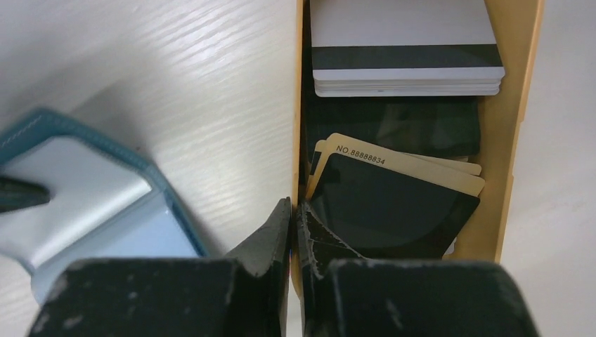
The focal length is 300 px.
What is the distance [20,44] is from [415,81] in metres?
0.203

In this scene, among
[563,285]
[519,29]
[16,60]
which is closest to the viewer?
[519,29]

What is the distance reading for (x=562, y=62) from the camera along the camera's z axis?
0.565 ft

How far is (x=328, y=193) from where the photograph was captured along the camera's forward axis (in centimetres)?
15.9

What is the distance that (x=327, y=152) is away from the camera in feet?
0.508

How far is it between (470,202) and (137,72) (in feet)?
0.627

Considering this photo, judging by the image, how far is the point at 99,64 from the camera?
163 millimetres

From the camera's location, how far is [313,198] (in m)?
0.160

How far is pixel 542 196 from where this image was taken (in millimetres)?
187

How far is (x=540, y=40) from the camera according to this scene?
169 mm

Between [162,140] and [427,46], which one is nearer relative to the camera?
[427,46]

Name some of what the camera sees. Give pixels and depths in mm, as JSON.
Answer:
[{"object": "gold card", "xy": [429, 172], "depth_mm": 156}, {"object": "black card", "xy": [393, 210], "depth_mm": 160}]

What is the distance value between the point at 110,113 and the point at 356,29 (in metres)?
0.139

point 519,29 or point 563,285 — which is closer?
point 519,29

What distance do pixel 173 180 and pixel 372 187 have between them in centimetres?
11.3

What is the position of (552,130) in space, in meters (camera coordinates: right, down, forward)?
(0.152, -0.024, 0.179)

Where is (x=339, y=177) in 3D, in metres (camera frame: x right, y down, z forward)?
(0.022, 0.004, 0.157)

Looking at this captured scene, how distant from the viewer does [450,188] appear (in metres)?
0.157
